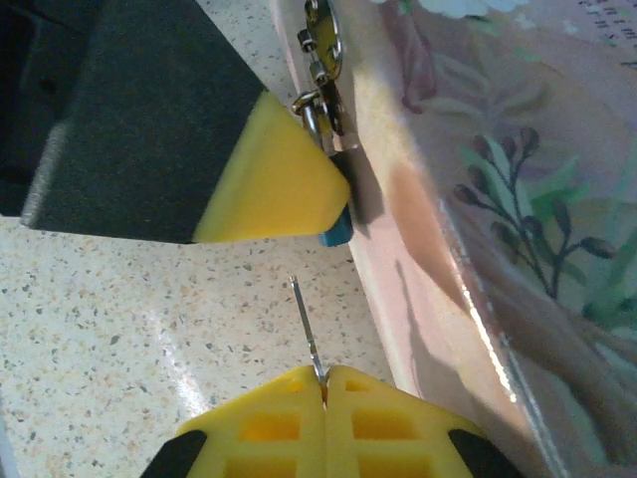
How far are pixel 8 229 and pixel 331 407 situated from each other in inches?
9.24

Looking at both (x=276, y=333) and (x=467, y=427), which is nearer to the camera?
(x=467, y=427)

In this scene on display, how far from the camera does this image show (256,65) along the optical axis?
225mm

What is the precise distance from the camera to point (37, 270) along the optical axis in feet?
0.68

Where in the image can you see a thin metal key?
[306,324]

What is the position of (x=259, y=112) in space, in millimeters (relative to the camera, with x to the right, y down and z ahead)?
(-12, -25, 75)

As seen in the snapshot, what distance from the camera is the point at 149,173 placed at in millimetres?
74

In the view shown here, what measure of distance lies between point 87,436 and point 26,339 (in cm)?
6.2

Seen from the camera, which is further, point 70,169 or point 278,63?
point 278,63

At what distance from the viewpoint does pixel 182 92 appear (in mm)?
70

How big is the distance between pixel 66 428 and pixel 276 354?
10.4 cm

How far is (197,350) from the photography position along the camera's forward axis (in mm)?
178

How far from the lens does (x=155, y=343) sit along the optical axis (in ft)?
0.60

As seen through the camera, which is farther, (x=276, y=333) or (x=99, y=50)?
(x=276, y=333)

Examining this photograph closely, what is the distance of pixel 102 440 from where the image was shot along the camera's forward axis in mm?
172

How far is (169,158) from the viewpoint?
74 millimetres

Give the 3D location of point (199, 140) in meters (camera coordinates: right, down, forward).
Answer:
(-0.023, -0.019, 0.074)

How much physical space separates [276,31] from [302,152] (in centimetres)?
18.2
